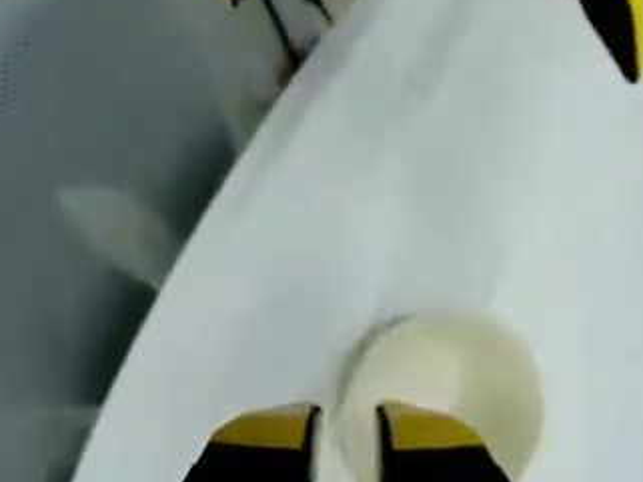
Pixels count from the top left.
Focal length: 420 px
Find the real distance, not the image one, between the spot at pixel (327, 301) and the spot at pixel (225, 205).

8.6 centimetres

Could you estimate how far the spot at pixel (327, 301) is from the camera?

24.6 centimetres

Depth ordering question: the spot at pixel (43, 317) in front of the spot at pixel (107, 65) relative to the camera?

nope

